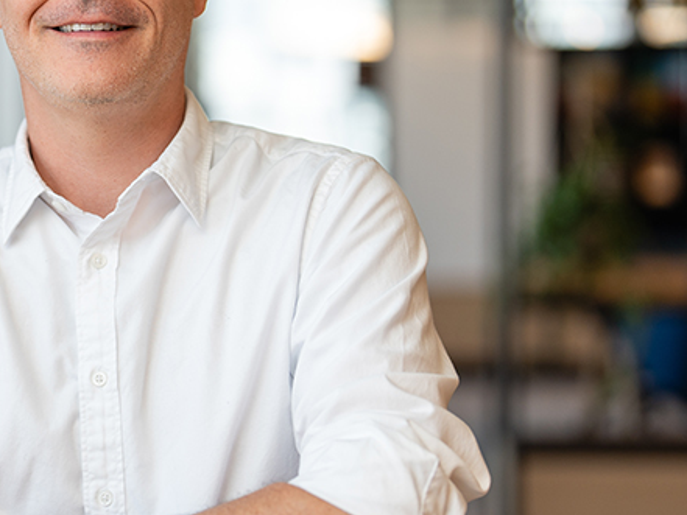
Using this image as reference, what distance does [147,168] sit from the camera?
1.45 metres

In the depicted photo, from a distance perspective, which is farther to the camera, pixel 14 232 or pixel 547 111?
pixel 547 111

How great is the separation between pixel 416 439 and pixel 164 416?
1.01 feet

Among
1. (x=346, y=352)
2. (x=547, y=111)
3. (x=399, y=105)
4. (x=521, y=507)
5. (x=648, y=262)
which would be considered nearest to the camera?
(x=346, y=352)

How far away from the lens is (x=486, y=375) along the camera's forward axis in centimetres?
782

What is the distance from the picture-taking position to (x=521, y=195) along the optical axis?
5871 millimetres

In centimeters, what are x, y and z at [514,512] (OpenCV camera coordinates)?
(55, 84, 415)

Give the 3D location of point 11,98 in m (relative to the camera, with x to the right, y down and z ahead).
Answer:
(-2.67, -1.28, 9.47)

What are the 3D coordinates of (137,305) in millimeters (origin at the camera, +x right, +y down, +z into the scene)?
(-237, 57, 1382)

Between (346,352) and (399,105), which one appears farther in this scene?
(399,105)

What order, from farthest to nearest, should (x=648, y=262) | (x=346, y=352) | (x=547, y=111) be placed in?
(x=547, y=111)
(x=648, y=262)
(x=346, y=352)

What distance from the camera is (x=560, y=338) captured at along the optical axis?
8.22 meters

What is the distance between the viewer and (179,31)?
1.42 meters

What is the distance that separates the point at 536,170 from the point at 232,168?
7.80m

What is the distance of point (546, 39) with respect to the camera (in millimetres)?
5904

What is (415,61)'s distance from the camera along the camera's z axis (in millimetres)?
9300

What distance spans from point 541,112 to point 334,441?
26.6 ft

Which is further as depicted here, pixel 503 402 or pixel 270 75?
pixel 270 75

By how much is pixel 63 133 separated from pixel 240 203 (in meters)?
0.24

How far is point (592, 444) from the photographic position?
424 centimetres

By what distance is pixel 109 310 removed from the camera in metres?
1.38

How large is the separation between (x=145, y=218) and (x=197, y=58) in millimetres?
8257

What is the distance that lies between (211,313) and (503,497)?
9.75ft
